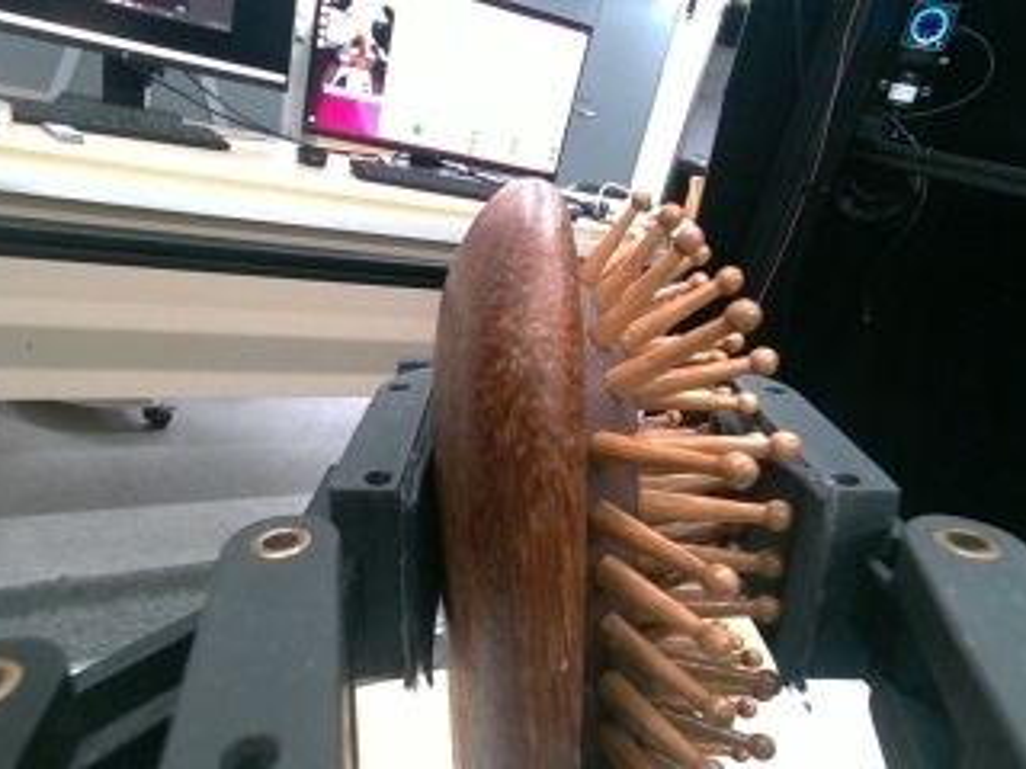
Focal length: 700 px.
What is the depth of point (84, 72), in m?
1.570
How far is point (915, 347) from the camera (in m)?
1.268
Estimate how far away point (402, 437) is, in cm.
9.3
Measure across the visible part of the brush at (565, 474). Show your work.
Physical span ≈ 3.9 cm
Opposite edges: (437, 474), (758, 474)
Span in the image = 758 - 437 = 321 px
